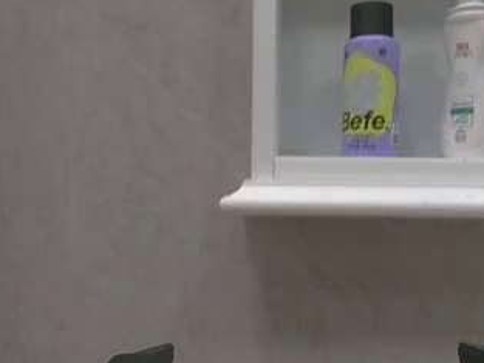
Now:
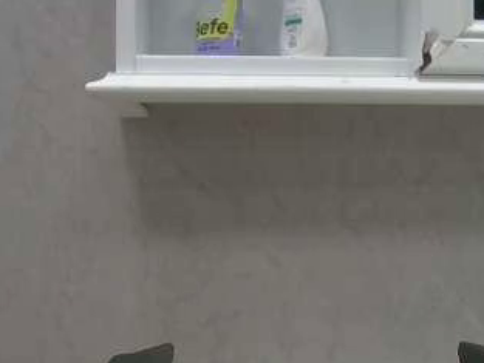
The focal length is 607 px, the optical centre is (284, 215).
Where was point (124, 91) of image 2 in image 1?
[261, 206]
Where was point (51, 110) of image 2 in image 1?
[166, 195]
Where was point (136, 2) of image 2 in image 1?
[274, 90]
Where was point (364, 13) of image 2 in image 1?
out of view
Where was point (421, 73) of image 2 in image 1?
out of view
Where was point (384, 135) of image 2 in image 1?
out of view
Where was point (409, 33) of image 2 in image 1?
out of view
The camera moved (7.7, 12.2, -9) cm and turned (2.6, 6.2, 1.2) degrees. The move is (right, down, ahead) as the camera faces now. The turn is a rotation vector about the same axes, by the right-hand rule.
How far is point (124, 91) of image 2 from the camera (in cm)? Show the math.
In image 1: (261, 206)
Lens distortion: small
Without the rotation = (261, 206) rotated by (-2.6, -6.2, -1.2) degrees = (195, 235)
Shift in y = 235 - 91 = 144 px
Pixels from centre = 235 - 215 = 20 px
Depth = (focal length · move down - pixels from centre · move ahead) / shift = (607 · 12.2 - 20 · (-9)) / 144 = (7405.4 - (-180)) / 144 = 7585.4 / 144 = 52.7 cm
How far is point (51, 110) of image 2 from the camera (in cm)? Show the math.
In image 1: (166, 195)
Lens distortion: small
Without the rotation = (166, 195) rotated by (-2.6, -6.2, -1.2) degrees = (96, 226)
Shift in y = 226 - 110 = 116 px
Pixels from centre = 226 - 215 = 11 px
Depth = (focal length · move down - pixels from centre · move ahead) / shift = (607 · 12.2 - 11 · (-9)) / 116 = (7405.4 - (-99)) / 116 = 7504.4 / 116 = 64.7 cm
